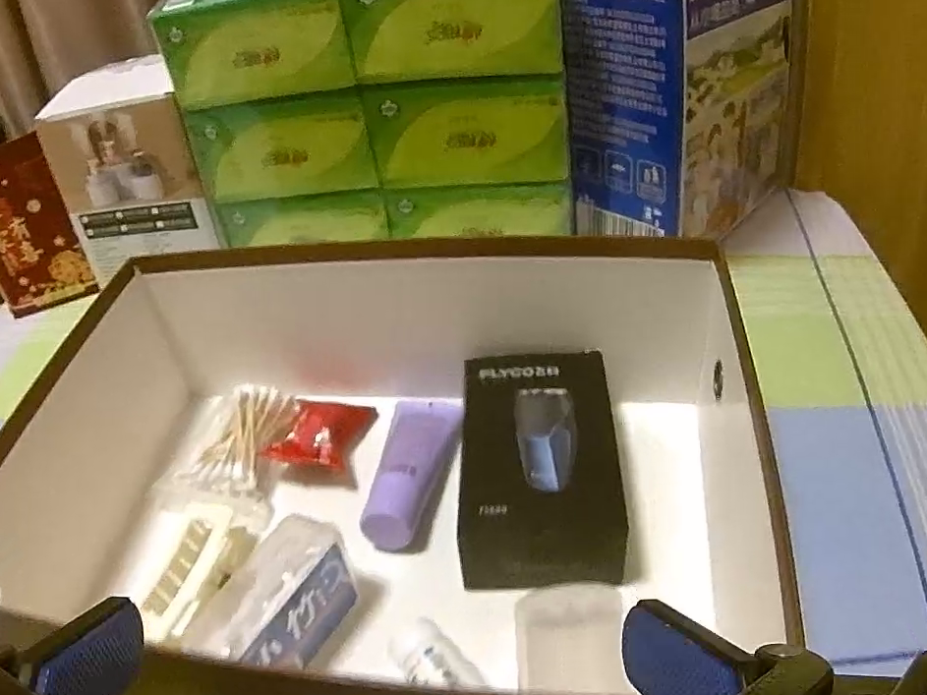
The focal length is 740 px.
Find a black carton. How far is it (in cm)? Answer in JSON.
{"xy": [541, 513], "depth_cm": 32.7}
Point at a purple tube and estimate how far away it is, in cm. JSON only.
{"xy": [421, 437], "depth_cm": 41.6}
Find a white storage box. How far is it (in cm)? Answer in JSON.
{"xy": [60, 509], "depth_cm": 36.3}
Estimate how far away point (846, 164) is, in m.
0.542
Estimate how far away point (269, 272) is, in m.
0.408
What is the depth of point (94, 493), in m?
0.392
